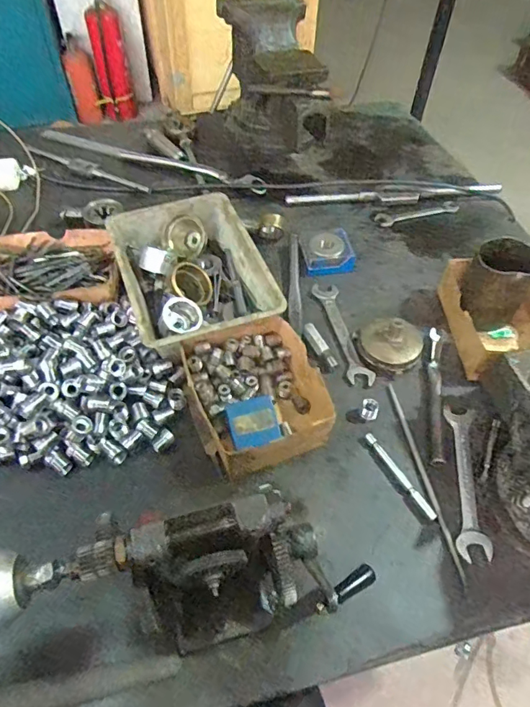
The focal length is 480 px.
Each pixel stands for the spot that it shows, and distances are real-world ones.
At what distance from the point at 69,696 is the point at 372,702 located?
28.10 inches

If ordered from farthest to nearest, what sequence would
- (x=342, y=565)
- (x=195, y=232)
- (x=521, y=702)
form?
(x=521, y=702) > (x=195, y=232) > (x=342, y=565)

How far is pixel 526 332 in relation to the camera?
63.9 centimetres

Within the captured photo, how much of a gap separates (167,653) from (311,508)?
0.598 feet

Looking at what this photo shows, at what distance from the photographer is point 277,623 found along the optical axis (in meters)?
0.420

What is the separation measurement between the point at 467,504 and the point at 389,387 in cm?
15.2

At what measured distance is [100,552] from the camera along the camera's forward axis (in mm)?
294

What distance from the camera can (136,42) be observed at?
6.942 feet

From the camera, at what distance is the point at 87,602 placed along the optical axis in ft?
1.363

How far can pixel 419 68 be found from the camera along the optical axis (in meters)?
1.231

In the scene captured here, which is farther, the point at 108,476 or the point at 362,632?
the point at 108,476

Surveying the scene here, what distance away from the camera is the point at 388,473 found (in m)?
0.509

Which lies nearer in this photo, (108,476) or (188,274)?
(108,476)

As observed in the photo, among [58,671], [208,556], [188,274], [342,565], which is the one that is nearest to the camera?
[208,556]

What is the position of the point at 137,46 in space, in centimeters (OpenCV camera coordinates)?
(-57.0, -137.1, 213.4)

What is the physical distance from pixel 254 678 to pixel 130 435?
0.844 ft

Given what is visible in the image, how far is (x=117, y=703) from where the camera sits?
381 millimetres

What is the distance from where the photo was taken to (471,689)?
883 mm

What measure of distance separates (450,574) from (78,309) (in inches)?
19.64

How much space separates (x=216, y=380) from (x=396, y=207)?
449 mm

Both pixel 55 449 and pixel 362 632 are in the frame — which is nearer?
pixel 362 632

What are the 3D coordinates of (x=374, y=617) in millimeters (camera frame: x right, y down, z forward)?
(99, 238, 431)

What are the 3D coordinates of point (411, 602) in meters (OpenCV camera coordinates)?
(0.135, 0.228, 0.439)
